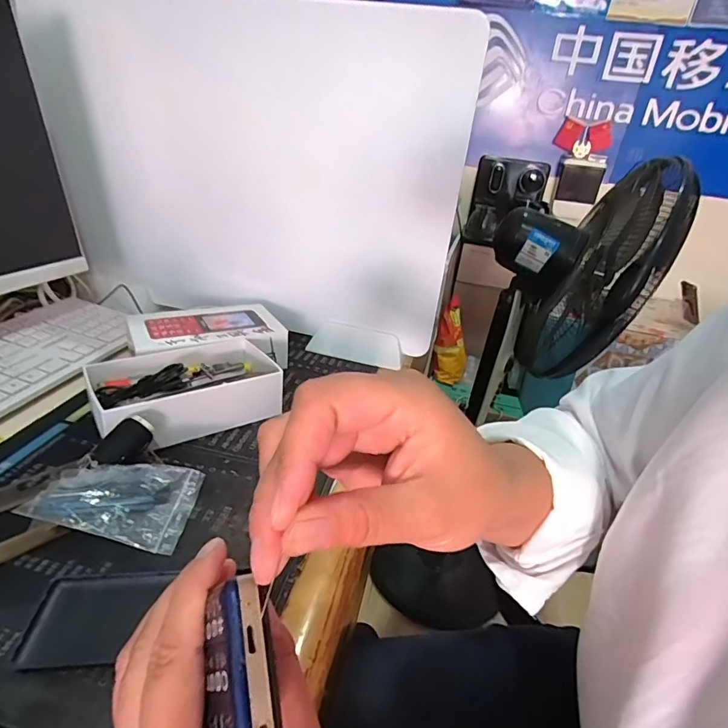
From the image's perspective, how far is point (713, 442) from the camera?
21.7 centimetres

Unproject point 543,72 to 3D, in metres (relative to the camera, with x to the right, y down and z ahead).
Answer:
(0.711, -1.150, 1.810)

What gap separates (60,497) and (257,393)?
0.610ft

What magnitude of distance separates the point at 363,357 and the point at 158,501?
35.2cm

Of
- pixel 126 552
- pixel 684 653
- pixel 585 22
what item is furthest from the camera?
pixel 585 22

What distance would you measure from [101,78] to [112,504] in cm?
56.3

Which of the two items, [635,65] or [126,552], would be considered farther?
[635,65]

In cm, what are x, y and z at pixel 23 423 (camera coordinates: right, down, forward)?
(-32.4, 5.7, 43.7)

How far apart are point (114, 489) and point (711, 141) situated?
230.1cm

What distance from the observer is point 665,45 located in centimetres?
156.5

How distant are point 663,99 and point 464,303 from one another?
1.054 m

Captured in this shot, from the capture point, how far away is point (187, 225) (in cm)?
67.2

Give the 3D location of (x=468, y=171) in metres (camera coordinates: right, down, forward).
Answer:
(0.456, -0.837, 1.992)

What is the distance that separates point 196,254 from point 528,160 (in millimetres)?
1675

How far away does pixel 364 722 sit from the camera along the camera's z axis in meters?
0.299

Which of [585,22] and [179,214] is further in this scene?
[585,22]

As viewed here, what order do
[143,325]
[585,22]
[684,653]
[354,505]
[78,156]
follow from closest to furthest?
[354,505] → [684,653] → [143,325] → [78,156] → [585,22]

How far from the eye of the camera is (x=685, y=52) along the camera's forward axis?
160.9 centimetres

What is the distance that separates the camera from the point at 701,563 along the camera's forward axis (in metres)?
0.208

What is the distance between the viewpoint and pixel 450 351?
5.447 ft

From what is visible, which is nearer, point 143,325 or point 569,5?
point 143,325

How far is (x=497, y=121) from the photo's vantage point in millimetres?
2010

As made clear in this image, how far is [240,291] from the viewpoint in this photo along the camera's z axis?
2.207ft
